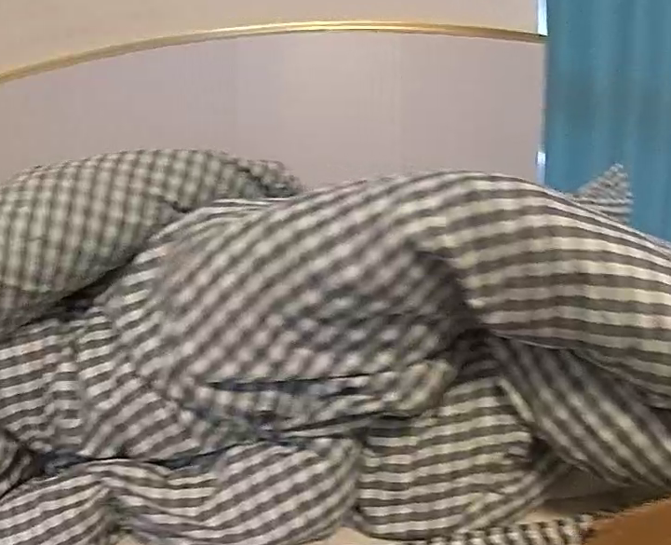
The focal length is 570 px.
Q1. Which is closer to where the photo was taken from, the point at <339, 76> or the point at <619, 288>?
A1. That would be the point at <619, 288>.

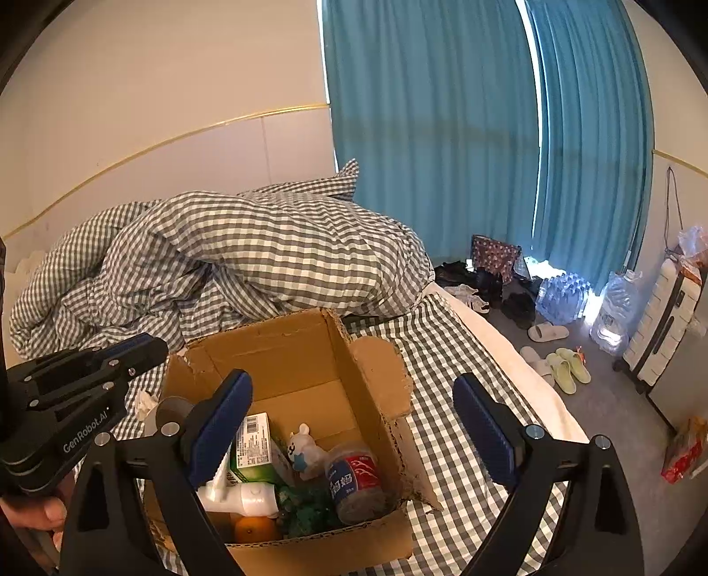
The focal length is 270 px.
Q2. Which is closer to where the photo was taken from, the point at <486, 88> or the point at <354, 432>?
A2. That would be the point at <354, 432>.

